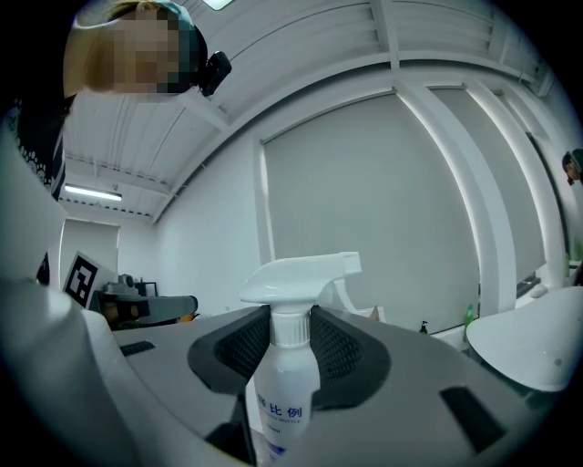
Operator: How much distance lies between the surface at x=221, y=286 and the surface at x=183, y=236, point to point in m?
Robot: Approx. 1.19 m.
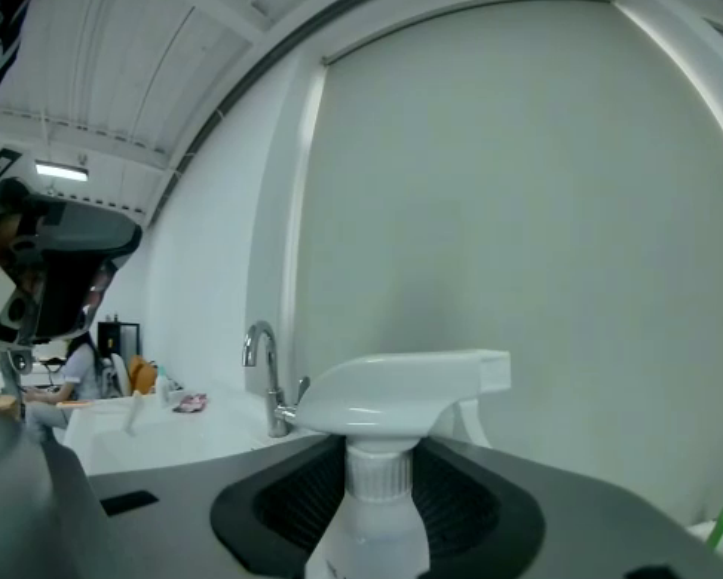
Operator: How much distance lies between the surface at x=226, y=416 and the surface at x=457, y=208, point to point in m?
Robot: Approx. 0.88 m.
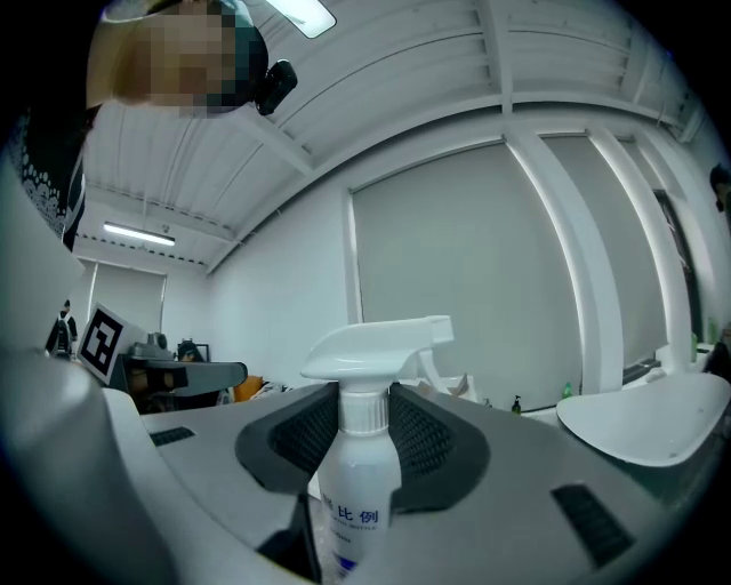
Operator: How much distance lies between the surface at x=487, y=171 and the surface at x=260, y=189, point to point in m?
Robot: Approx. 2.41 m.
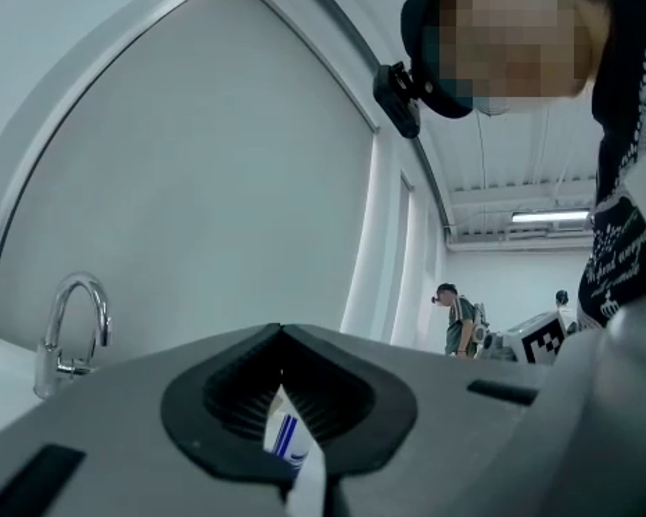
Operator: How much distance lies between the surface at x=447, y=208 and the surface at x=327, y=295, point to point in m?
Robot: Approx. 3.09 m.
